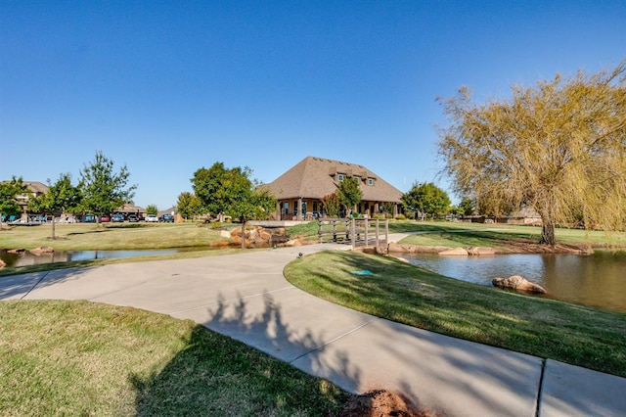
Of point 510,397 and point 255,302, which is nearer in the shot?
point 510,397

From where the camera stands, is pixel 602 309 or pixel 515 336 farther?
pixel 602 309

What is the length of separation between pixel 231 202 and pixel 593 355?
1710 centimetres

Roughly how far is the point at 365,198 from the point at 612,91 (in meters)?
25.3

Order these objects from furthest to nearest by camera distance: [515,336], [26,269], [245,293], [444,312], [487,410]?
1. [26,269]
2. [245,293]
3. [444,312]
4. [515,336]
5. [487,410]

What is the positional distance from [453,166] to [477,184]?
1.74 metres

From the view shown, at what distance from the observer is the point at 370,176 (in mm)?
42969

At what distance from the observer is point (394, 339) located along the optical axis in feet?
12.3

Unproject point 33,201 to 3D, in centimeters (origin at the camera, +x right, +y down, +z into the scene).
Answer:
(-2173, -57, 2428)

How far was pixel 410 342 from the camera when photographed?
3646mm

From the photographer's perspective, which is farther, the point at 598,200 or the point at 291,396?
the point at 598,200

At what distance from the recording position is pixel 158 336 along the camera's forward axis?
3748 millimetres

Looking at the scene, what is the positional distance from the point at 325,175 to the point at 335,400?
36688mm

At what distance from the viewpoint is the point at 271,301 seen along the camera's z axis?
5.23m

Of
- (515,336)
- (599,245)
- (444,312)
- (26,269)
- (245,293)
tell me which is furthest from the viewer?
(599,245)

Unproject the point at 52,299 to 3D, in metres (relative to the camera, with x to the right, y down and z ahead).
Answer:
(-4.43, 1.54, 5.30)

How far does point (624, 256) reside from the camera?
15344 mm

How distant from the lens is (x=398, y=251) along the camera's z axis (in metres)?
17.3

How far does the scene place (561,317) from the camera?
16.2ft

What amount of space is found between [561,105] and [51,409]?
20.7 metres

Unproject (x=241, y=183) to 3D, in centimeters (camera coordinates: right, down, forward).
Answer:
(-426, -148, 1848)

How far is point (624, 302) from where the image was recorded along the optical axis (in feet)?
25.3

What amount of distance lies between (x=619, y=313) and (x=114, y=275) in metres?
10.9
